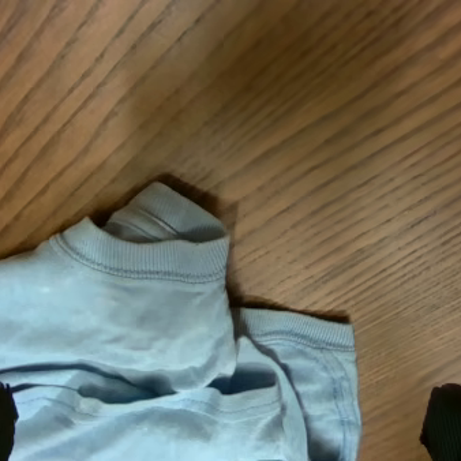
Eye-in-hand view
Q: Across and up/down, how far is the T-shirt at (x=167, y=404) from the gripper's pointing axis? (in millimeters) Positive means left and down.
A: +30, +109
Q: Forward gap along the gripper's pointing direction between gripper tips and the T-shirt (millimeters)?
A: 111
